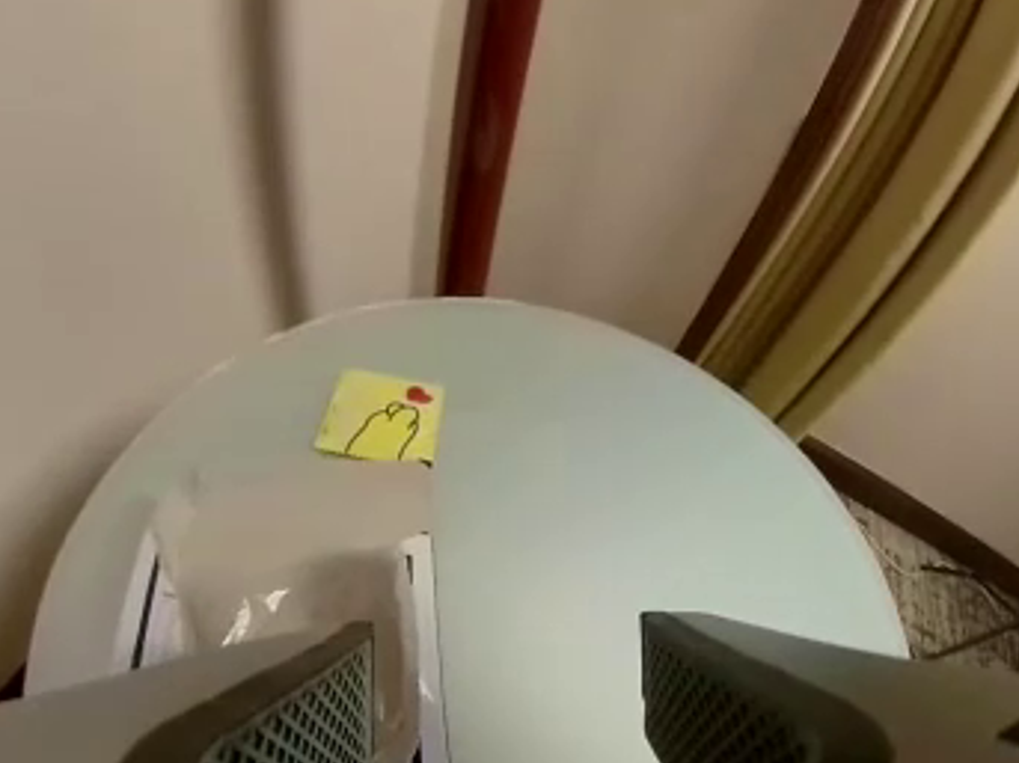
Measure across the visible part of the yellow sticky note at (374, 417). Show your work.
True size ≈ 6.7 cm
Endpoints: (325, 410), (437, 426)
Size in pixels = √((437 − 325)² + (426 − 410)²) = 113 px
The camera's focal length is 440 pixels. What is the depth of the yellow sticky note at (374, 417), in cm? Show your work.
Depth = focal length × true size ÷ size in pixels = 440 × 6.7 ÷ 113 = 26.1 cm
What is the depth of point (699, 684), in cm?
6.4
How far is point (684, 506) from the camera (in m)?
0.27
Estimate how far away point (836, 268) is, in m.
0.60
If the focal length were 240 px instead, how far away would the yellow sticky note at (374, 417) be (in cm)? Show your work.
Depth = focal length × true size ÷ size in pixels = 240 × 6.7 ÷ 113 = 14.2 cm
